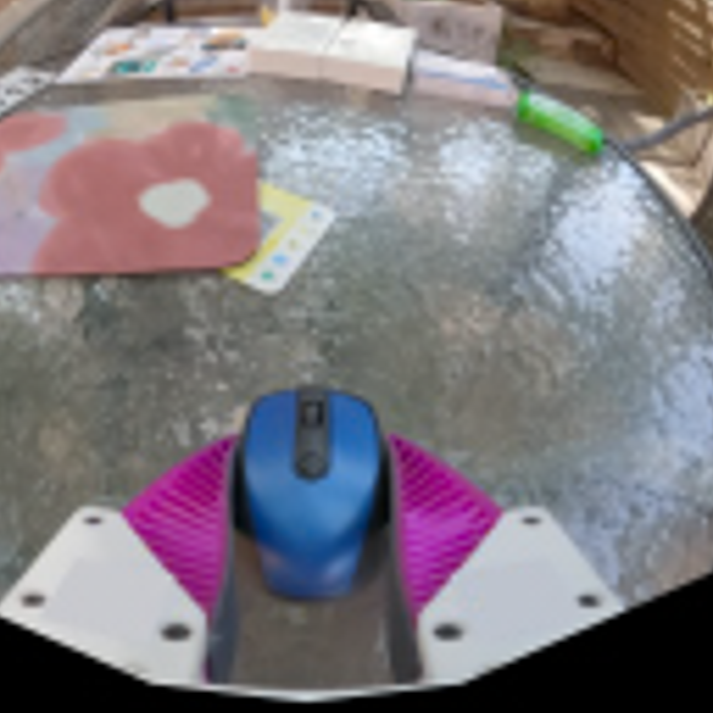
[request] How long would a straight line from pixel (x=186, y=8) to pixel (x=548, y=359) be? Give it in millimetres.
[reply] Roughly 2229 millimetres
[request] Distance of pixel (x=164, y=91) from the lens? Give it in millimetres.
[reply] Roughly 368 millimetres
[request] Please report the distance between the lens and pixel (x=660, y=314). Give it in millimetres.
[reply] Roughly 289 millimetres
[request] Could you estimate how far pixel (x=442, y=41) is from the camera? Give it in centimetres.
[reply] Roughly 142 centimetres
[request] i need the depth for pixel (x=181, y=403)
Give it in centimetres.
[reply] Roughly 22 centimetres
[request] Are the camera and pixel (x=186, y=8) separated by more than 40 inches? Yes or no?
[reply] Yes
